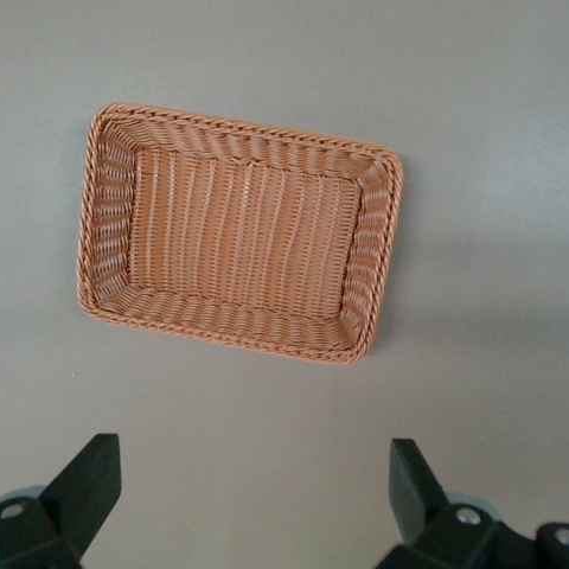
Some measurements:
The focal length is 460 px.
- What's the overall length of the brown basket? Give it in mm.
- 344 mm
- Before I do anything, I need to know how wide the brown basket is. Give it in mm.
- 244 mm
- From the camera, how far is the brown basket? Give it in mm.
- 564 mm
